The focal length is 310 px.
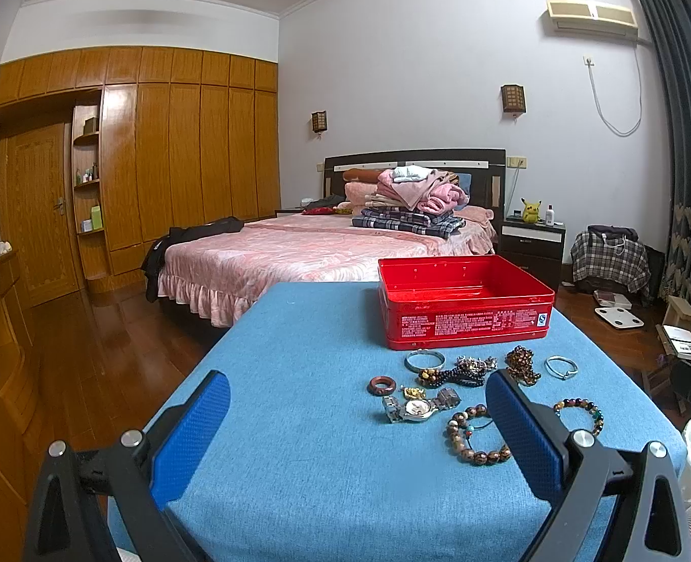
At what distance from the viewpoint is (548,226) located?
5.908 feet

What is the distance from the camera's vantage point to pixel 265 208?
12.582ft

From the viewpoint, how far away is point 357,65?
9.086 ft

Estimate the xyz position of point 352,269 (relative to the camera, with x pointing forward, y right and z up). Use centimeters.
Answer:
(98.0, 2.1, 3.5)

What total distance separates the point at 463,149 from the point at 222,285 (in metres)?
2.22

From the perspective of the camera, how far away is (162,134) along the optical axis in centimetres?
255.6

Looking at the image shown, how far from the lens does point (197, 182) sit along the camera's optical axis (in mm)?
3030

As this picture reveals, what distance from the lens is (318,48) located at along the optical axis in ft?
9.80

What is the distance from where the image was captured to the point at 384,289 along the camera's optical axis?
0.43m

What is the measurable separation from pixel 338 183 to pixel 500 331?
313.6cm

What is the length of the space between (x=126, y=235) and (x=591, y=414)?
132.57 inches

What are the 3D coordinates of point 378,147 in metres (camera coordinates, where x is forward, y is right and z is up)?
(2.913, 0.324, 1.336)

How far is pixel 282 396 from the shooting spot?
12.37 inches

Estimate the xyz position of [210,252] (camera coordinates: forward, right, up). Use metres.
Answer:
(1.324, -0.614, 0.133)

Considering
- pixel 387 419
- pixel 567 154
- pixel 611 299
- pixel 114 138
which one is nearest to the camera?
pixel 387 419

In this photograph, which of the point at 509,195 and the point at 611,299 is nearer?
the point at 611,299

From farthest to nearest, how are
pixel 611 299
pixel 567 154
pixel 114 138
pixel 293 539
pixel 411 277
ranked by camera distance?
pixel 114 138 > pixel 567 154 > pixel 611 299 > pixel 411 277 > pixel 293 539

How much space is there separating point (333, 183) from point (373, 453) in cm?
334.0

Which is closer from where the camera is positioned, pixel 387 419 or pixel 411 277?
pixel 387 419

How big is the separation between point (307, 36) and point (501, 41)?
2.41m

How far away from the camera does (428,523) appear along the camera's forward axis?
16.0cm

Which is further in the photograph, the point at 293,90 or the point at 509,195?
the point at 293,90

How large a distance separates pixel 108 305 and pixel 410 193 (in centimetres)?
257.6
